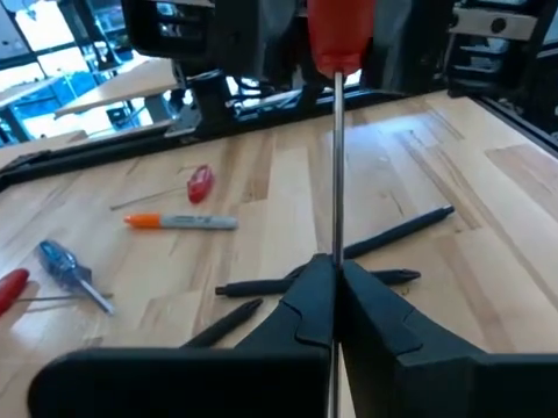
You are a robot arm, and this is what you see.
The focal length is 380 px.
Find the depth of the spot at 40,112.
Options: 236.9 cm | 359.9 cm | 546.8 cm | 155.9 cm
359.9 cm
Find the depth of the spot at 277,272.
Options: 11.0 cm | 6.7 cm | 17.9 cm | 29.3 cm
29.3 cm
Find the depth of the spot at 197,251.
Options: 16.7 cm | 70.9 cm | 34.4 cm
34.4 cm
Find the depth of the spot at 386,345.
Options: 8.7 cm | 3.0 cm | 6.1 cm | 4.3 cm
6.1 cm
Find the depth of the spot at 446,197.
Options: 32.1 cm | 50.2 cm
32.1 cm
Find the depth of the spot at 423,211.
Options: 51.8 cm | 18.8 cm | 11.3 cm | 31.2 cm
31.2 cm
